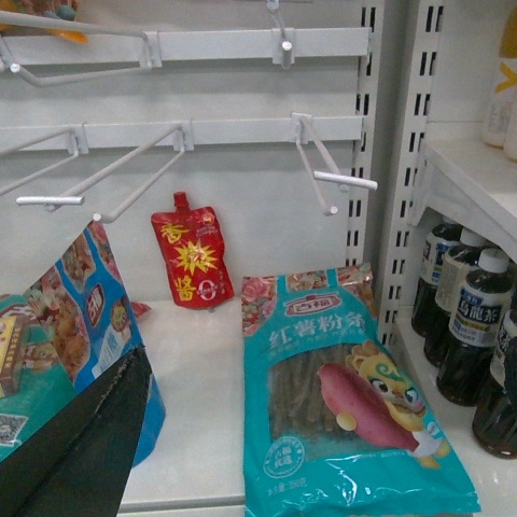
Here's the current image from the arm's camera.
Determine whether the red pouch at pixel x=187, y=234 is wider than 6 cm. Answer yes or no. Yes
I need the length of the red pouch at pixel x=187, y=234. Report lengths in cm. 17.8 cm
whats closer to the camera the teal snack bag at pixel x=346, y=441 or the red pouch at pixel x=187, y=234 The teal snack bag
How far is the teal snack bag at pixel x=346, y=441 located from the red pouch at pixel x=187, y=234? Report lengths in cm. 36.7 cm
